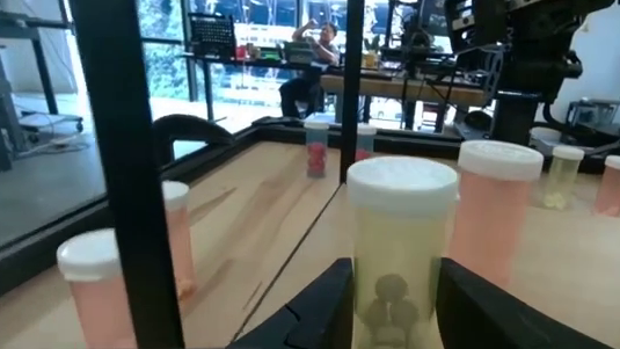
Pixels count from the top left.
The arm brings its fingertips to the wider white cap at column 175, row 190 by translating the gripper 103 millimeters left, 1 millimeter up and 85 millimeters forward.
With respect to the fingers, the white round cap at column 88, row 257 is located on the left.
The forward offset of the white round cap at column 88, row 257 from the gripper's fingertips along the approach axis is 18 millimeters.
